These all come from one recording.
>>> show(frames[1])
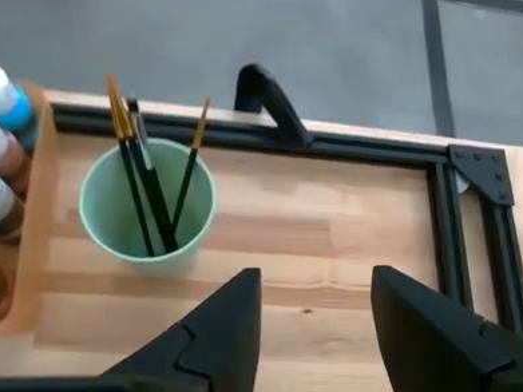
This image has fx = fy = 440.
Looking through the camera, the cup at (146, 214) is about 319 mm away.
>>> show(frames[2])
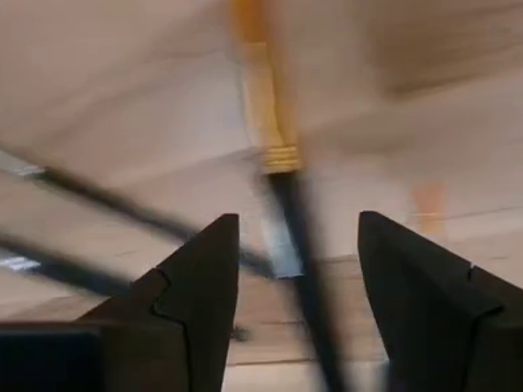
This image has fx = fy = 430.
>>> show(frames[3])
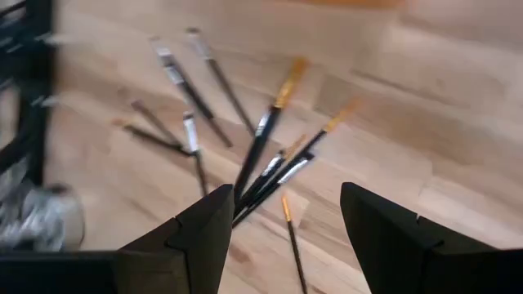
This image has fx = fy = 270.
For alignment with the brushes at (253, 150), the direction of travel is left.
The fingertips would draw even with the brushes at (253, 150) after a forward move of 179 mm.
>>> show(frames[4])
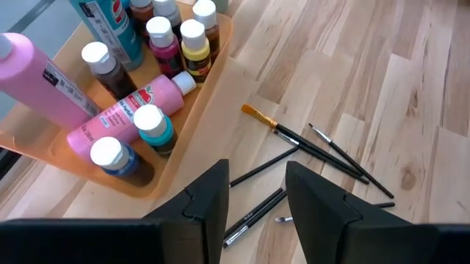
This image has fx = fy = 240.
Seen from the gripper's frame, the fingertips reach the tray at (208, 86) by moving 47 mm left, 8 mm up and 210 mm forward.
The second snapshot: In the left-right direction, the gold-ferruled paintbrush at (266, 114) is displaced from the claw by 10 mm left.
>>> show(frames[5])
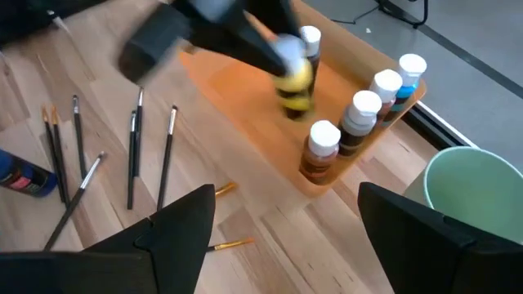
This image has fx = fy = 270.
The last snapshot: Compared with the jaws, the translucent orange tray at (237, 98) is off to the left.
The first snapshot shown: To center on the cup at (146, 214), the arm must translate left.
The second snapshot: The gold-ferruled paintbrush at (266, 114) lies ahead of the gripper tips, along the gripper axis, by 28 mm.
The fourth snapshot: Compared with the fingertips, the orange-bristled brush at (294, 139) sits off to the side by 67 mm right.
